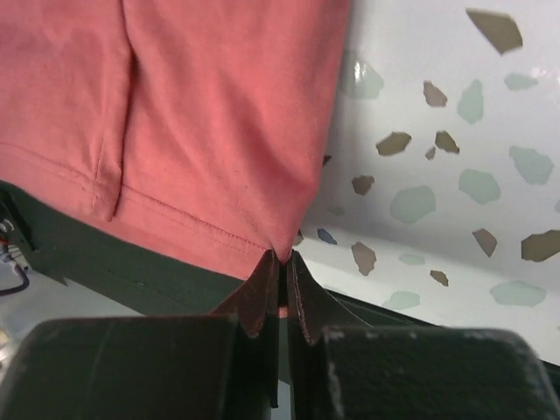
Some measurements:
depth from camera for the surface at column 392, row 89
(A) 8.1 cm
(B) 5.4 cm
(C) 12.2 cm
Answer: (C)
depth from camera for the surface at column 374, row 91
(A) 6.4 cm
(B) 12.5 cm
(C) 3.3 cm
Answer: (B)
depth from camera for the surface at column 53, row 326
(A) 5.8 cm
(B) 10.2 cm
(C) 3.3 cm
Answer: (C)
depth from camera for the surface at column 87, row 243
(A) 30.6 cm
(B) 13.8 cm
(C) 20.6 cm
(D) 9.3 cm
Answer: (A)
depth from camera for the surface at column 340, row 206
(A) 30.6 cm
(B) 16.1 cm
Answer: (B)
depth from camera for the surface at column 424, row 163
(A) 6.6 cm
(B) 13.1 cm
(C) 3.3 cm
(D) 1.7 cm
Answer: (B)
